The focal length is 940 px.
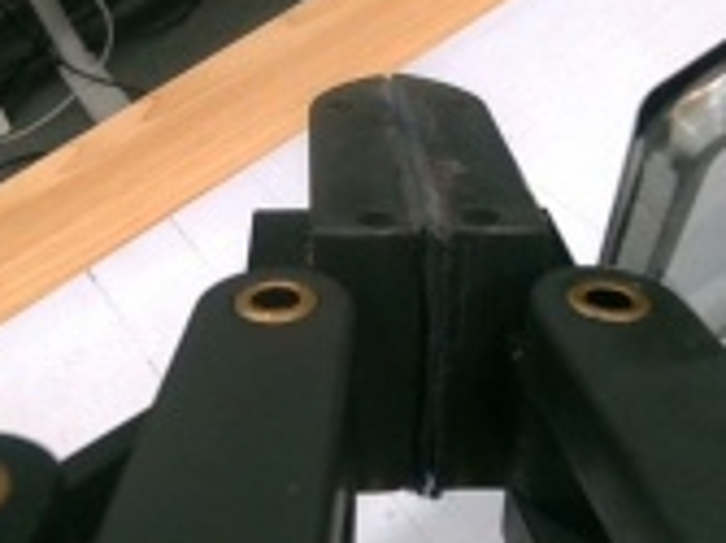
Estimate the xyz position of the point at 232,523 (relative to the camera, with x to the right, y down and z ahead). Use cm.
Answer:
(-0.8, 1.5, 5.6)

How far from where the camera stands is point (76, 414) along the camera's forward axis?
0.871 feet

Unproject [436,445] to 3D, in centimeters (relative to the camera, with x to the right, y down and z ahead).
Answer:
(0.7, 1.7, 9.3)

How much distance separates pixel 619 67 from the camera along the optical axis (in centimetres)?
30.4

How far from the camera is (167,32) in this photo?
167.3 centimetres

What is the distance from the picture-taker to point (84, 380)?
0.274 meters

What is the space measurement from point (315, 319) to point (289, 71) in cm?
31.4

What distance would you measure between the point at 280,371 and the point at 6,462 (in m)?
0.020

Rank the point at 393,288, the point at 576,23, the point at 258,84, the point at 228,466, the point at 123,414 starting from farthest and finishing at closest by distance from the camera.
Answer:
the point at 258,84 > the point at 576,23 > the point at 123,414 > the point at 393,288 > the point at 228,466

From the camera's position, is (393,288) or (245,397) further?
(393,288)

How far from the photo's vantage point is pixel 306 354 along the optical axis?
7.2 cm

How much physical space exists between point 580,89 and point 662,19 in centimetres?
4.2

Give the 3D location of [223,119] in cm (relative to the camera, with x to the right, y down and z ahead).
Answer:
(-5.5, -6.0, 36.9)

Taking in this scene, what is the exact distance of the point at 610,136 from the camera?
285 mm

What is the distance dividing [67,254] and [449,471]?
274mm

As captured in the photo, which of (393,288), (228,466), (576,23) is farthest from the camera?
(576,23)

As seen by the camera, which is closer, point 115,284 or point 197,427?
point 197,427

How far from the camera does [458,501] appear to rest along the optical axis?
22.1cm

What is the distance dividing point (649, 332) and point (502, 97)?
243 millimetres

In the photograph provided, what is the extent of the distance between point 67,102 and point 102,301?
1422mm

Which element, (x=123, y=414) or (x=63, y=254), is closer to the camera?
(x=123, y=414)

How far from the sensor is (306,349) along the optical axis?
73 millimetres

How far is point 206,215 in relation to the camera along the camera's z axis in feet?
1.006
